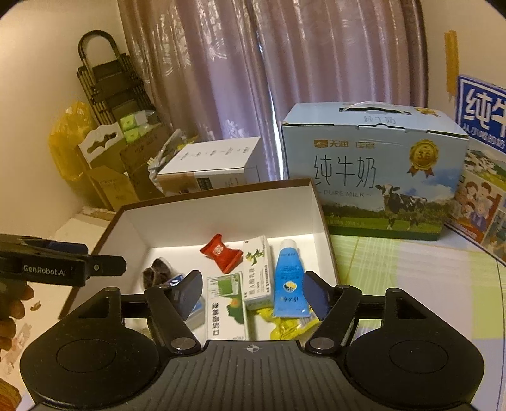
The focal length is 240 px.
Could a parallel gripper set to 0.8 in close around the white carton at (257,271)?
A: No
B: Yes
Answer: A
